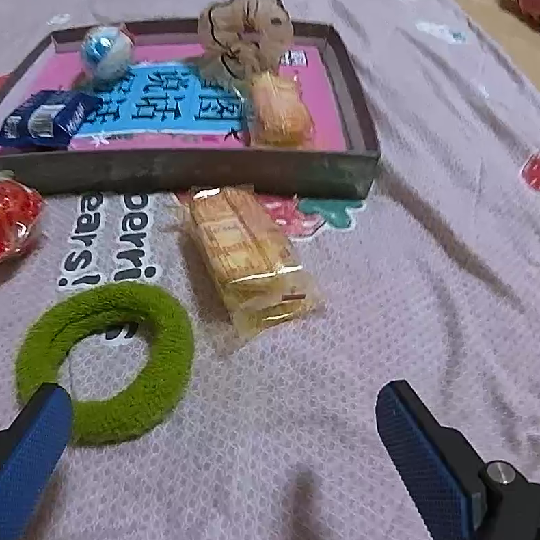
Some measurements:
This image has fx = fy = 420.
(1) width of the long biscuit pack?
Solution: ~0.041m
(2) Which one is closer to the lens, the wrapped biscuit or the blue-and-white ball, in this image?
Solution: the wrapped biscuit
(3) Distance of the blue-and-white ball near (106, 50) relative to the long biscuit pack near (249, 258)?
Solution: ~0.252m
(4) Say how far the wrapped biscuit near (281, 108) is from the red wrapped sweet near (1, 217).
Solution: ~0.193m
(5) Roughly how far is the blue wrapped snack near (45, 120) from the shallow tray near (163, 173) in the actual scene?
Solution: ~0.110m
